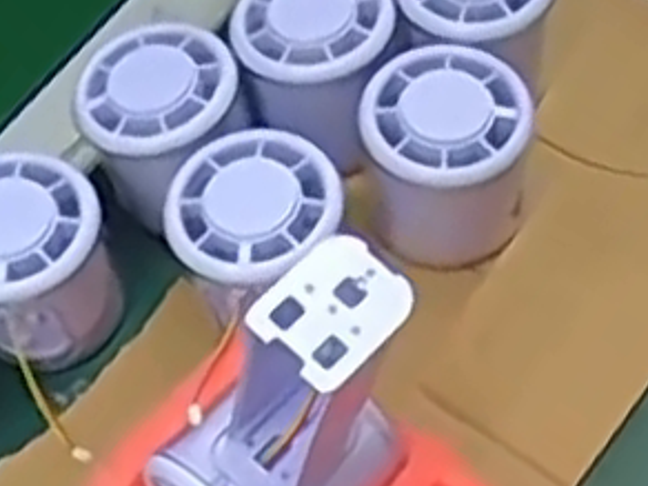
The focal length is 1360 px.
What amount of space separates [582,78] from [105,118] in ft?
0.621

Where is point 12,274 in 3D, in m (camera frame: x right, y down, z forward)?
(-0.100, 0.010, 0.443)

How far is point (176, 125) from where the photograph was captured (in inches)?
18.31

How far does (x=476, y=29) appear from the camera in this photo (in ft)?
1.530

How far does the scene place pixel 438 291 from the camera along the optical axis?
48.2 cm

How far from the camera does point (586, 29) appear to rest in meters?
0.536

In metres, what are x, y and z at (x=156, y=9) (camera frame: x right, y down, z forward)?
(-0.070, -0.098, 0.583)

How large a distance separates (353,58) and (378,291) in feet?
0.582

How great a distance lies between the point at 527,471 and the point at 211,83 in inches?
6.68

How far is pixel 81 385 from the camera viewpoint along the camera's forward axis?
480 mm

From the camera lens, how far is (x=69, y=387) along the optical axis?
482 millimetres

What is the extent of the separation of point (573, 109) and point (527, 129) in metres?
0.096

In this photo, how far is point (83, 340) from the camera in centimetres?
47.3

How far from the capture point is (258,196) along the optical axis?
0.438 meters

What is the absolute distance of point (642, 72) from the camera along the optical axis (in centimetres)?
53.1

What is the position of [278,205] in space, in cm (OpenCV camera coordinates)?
(-1.4, -1.2, 43.6)

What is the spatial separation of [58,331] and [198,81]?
9.8 cm

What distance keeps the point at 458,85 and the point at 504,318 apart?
0.272 feet
